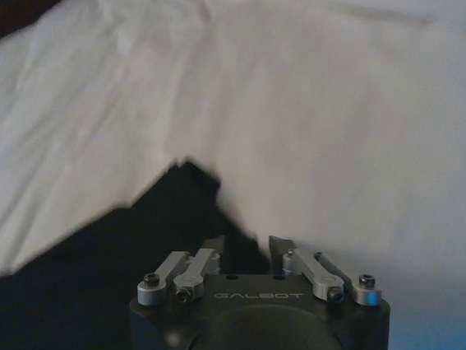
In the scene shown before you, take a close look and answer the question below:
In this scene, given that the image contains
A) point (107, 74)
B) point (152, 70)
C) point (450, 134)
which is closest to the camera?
point (450, 134)

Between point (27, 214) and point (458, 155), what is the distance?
0.468 metres

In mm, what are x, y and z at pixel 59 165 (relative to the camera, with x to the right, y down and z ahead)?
(-247, -14, 456)

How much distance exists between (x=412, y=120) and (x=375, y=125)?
2.7 centimetres

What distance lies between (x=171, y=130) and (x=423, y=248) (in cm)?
29.1

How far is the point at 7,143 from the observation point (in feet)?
1.852

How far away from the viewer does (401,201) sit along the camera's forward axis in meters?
0.220

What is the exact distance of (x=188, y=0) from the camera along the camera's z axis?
667 mm

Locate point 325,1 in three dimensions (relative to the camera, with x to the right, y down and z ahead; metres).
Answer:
(0.114, -0.213, 0.392)

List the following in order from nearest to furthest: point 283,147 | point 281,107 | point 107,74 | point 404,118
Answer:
1. point 404,118
2. point 283,147
3. point 281,107
4. point 107,74

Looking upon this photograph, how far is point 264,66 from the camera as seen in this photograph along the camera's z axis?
1.245ft

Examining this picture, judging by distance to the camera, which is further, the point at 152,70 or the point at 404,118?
the point at 152,70

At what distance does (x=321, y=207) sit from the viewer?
0.805 feet

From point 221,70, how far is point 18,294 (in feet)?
1.069

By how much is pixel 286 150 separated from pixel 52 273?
0.793 feet

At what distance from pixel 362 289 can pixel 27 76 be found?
947 mm

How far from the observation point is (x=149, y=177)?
14.25 inches

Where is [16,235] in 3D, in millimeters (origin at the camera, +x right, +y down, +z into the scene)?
(-268, 75, 395)

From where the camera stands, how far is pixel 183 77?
0.436m

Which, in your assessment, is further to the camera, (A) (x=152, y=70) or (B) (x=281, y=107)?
(A) (x=152, y=70)

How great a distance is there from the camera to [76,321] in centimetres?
25.5

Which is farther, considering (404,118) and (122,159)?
(122,159)

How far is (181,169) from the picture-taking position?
33.3 cm
